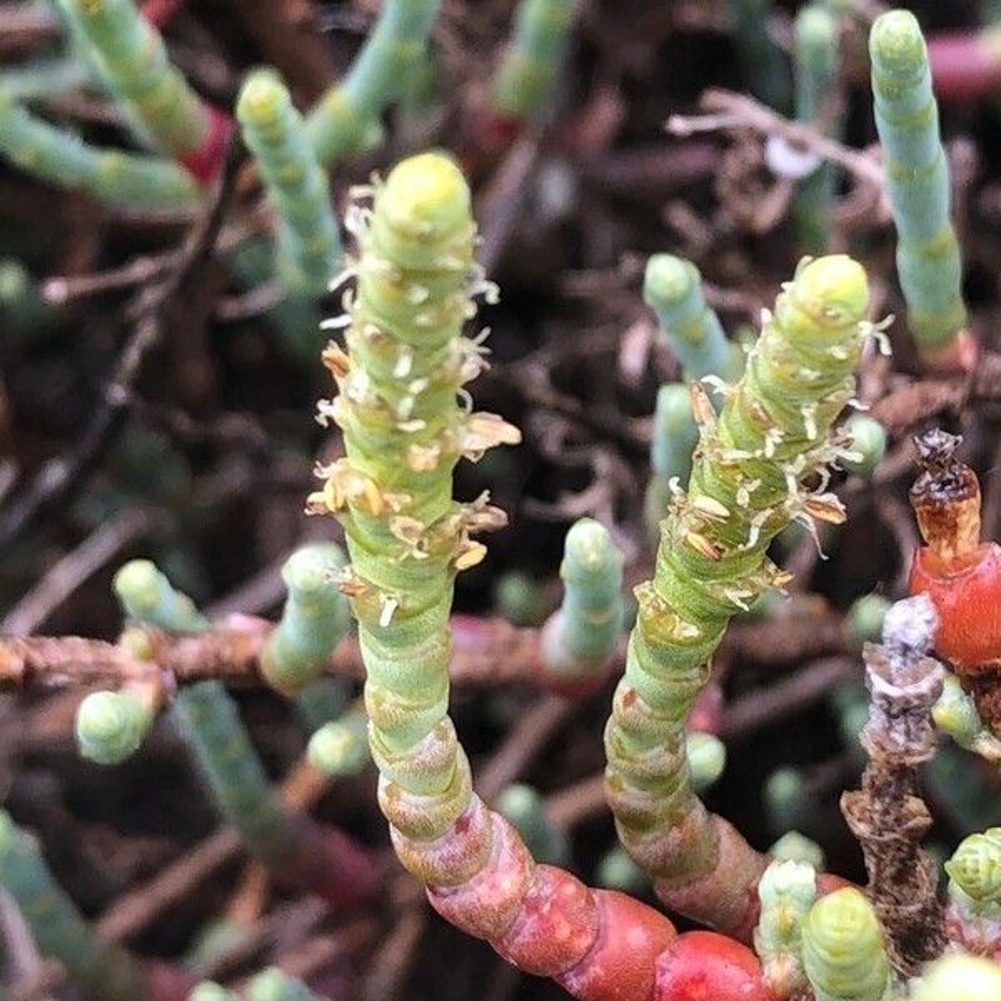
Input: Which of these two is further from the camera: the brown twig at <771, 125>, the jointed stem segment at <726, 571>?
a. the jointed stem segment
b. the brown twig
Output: b
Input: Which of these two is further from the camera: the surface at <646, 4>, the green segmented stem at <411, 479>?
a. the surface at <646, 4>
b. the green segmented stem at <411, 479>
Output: a
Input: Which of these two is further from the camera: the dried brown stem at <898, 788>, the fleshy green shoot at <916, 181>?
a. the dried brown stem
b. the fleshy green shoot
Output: b
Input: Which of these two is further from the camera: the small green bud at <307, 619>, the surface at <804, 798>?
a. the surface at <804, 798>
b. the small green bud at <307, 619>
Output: a
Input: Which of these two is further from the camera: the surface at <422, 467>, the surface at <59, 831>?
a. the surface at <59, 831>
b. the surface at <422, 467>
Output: a
